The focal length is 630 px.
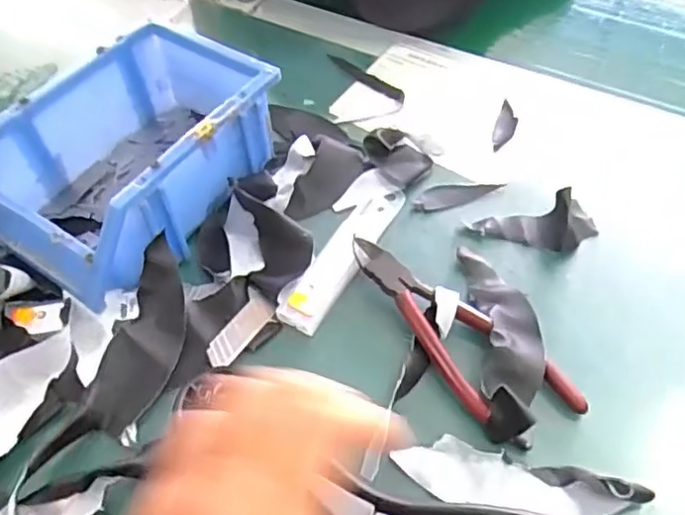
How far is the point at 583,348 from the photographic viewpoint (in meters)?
0.371

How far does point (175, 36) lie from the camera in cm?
44.2

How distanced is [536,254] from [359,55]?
24.3cm

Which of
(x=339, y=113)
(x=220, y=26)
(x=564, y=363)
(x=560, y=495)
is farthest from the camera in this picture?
(x=220, y=26)

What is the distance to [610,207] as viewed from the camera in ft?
1.385

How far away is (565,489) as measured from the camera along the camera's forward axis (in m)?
0.311

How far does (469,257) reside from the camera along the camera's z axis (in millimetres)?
395

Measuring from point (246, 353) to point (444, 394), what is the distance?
115 millimetres

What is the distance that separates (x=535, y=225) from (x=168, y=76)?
0.288m

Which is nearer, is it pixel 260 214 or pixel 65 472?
pixel 65 472

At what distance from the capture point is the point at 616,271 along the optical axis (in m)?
0.397

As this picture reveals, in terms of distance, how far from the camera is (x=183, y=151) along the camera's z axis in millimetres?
360

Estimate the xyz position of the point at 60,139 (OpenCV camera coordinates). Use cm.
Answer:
(-19.1, -8.0, 42.4)

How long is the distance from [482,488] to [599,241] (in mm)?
186

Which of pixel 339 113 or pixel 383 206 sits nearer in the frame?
pixel 383 206

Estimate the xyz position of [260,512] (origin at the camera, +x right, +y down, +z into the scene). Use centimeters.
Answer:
(-2.4, 7.6, 18.6)

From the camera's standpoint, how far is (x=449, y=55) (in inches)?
21.40

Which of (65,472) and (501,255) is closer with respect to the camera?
(65,472)

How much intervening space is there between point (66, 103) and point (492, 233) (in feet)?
0.971

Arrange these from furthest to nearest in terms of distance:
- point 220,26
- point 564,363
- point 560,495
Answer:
point 220,26 → point 564,363 → point 560,495

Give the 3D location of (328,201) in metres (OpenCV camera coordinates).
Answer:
(-0.010, -0.038, 0.430)

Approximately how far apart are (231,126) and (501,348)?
0.698 ft

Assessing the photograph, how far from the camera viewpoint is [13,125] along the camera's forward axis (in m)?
0.387
